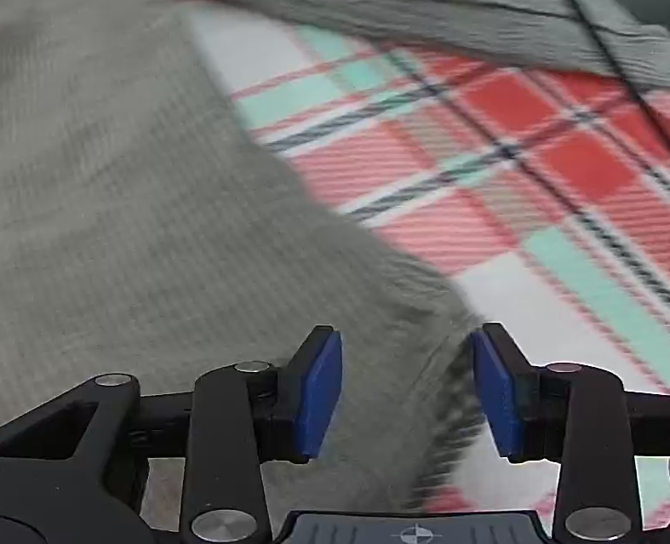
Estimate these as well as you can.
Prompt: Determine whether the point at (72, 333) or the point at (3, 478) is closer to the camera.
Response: The point at (3, 478).

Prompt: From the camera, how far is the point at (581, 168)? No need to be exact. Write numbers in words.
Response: Twenty-six centimetres.

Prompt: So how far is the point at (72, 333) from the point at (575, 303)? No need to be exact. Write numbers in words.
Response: Seventeen centimetres.

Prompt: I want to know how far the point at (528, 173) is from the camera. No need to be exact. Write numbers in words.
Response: Twenty-six centimetres.

